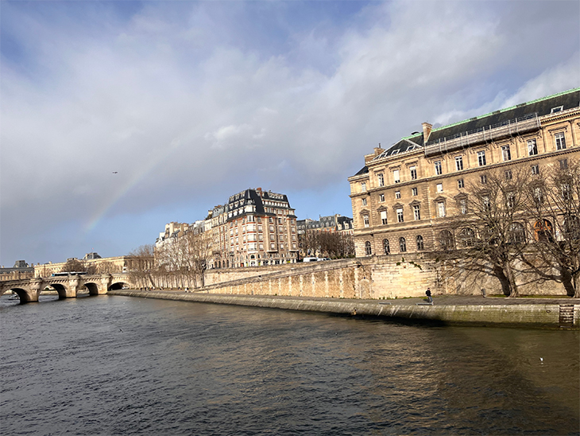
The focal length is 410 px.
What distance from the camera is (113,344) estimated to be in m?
34.2

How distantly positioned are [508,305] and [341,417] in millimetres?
20099

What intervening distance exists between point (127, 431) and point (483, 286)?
35064 mm

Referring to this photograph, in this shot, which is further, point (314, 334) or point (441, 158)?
point (441, 158)

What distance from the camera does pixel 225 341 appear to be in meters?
32.2

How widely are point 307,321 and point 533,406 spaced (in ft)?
79.4

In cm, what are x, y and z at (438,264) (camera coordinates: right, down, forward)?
(1575, 491, 4284)

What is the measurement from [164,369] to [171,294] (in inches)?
2128

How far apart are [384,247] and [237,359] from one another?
1398 inches

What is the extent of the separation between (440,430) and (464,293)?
95.8 ft

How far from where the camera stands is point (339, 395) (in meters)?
19.0

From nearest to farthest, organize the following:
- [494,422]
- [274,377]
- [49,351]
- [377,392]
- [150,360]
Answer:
[494,422] < [377,392] < [274,377] < [150,360] < [49,351]

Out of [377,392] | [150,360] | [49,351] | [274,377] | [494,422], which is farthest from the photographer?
[49,351]

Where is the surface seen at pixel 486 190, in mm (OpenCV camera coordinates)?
(20426, -2847, 42094)

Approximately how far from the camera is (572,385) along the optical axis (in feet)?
58.7

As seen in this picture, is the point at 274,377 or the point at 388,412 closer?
the point at 388,412

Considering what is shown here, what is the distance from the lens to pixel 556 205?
3884 centimetres

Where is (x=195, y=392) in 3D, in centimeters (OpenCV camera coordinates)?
(-487, 894, 2078)

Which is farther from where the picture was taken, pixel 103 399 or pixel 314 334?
pixel 314 334

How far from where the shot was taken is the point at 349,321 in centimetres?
3734

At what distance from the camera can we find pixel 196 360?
26.9 m

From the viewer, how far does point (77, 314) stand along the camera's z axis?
5978 cm

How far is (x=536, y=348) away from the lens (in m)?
23.9
